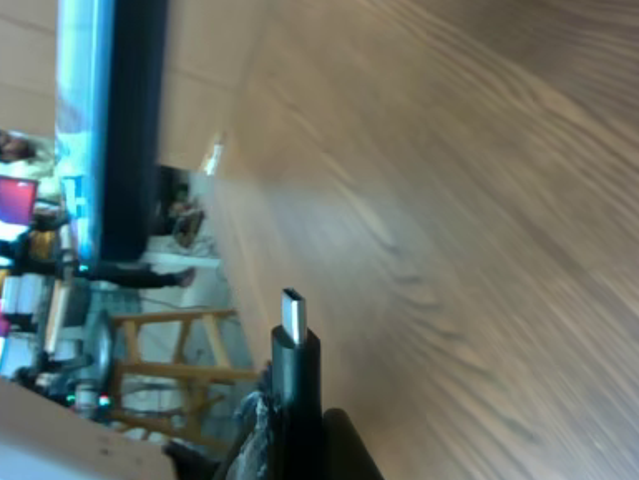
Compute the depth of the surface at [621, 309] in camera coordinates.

Maybe 27.7 cm.

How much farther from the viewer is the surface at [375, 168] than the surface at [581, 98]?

16.3 cm more distance.

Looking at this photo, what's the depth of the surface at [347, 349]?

It's 47.5 cm away.

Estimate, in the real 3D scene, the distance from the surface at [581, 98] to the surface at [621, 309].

Looks like 12.3 cm.

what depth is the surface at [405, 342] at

The surface at [405, 342] sits about 41.2 cm away.

